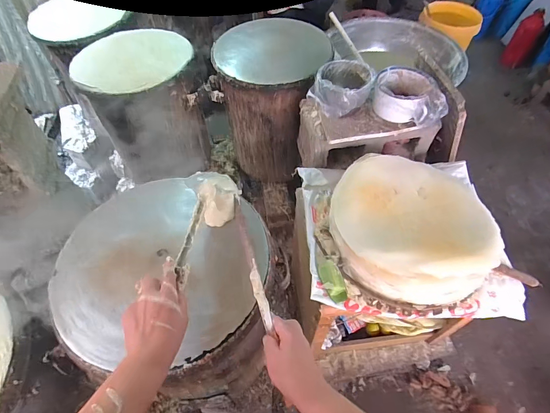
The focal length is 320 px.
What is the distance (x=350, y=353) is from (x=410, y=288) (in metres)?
0.551

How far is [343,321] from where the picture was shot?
1.076 m

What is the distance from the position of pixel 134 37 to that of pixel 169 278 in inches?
38.51

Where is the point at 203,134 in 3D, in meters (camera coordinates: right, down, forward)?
(-0.290, -0.291, 1.293)

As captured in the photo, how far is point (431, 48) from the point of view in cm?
141.6

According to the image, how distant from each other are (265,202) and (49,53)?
5.378 ft

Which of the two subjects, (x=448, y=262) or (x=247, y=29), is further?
(x=247, y=29)

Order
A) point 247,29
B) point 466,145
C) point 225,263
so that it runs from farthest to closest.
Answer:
point 466,145, point 247,29, point 225,263

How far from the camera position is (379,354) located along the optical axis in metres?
1.097

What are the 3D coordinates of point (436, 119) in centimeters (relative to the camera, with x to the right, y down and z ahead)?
(42.4, -22.8, 84.1)

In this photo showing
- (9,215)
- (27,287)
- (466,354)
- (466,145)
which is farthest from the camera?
(466,145)

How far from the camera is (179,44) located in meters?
1.059

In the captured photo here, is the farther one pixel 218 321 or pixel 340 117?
pixel 340 117

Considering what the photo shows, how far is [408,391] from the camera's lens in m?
1.178

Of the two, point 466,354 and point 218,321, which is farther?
point 466,354

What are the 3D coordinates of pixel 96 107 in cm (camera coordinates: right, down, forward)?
(-60.0, -33.1, 107.5)

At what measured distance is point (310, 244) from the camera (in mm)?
801

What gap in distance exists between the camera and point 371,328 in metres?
1.111

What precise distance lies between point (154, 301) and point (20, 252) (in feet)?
2.297

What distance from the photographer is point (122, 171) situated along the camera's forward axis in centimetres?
147.4

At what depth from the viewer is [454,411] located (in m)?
1.135

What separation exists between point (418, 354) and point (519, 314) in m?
0.456

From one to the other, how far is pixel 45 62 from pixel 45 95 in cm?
23.9
